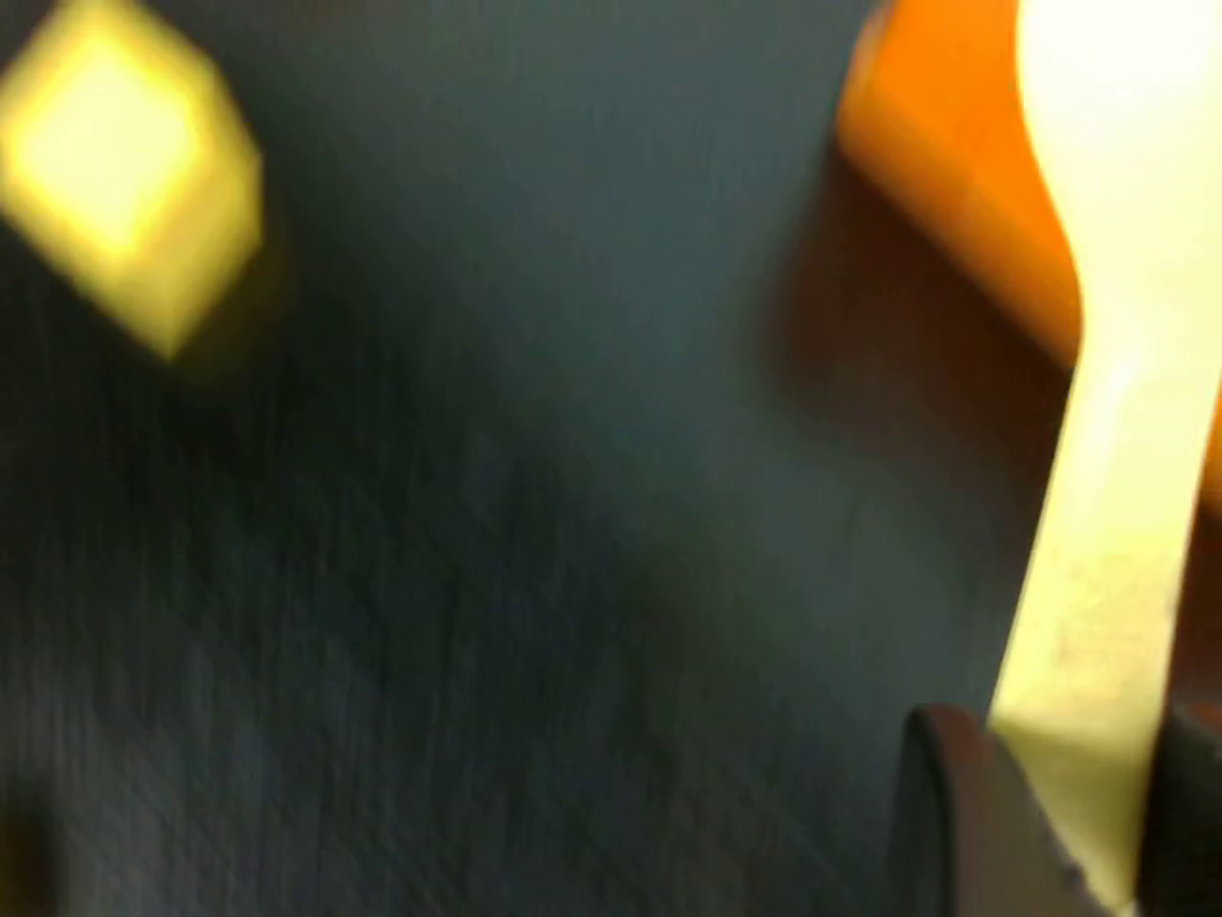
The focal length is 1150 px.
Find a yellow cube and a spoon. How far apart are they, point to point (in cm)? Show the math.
Yellow cube: pixel (125, 161), depth: about 24.4 cm
Spoon: pixel (1108, 497), depth: about 10.3 cm
Gap in the image plane: about 16.0 cm
Depth gap = 24.4 - 10.3 = 14.1 cm
Straight-line distance = sqrt(gap in the image plane^2 + depth gap^2) = sqrt(16.0^2 + 14.1^2) = 21.3 cm
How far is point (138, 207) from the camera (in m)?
0.242
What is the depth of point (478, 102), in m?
0.293
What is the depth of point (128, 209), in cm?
24.2
